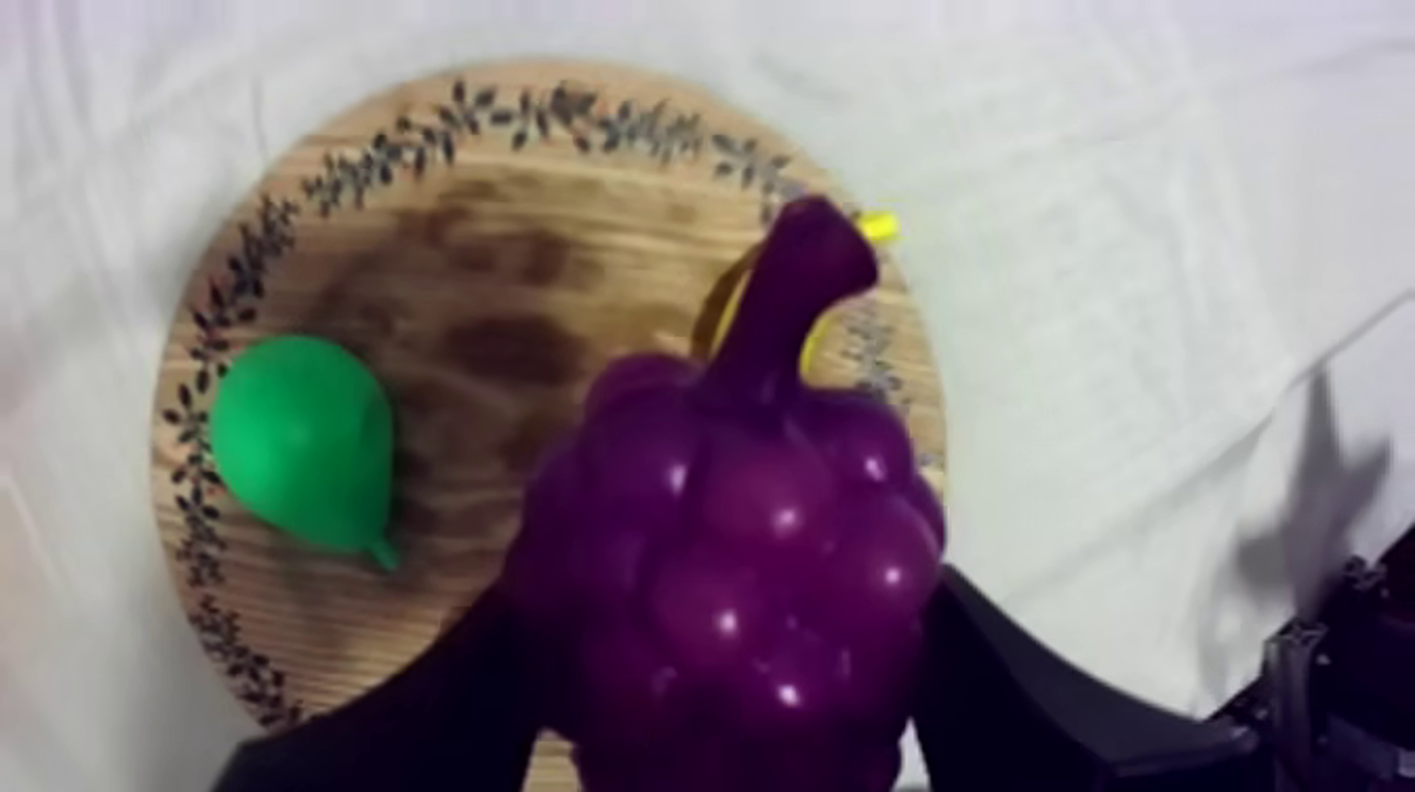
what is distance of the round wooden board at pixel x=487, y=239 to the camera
Around 295 millimeters.

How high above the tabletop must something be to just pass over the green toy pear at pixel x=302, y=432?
Its top is 63 millimeters up.

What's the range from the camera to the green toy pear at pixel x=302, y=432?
That's 233 millimeters.

